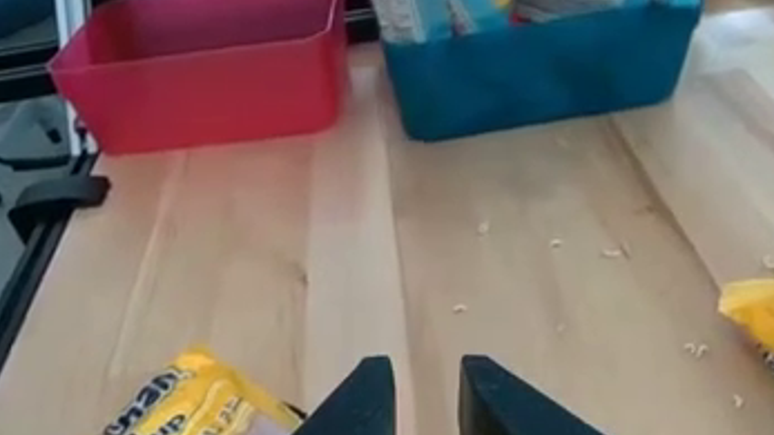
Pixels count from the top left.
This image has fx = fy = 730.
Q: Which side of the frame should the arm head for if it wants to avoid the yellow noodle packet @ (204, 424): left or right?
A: Right.
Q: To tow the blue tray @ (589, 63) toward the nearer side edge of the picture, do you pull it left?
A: No.
